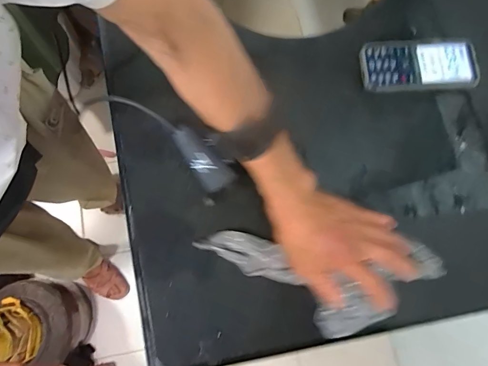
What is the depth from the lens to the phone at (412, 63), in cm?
43.5
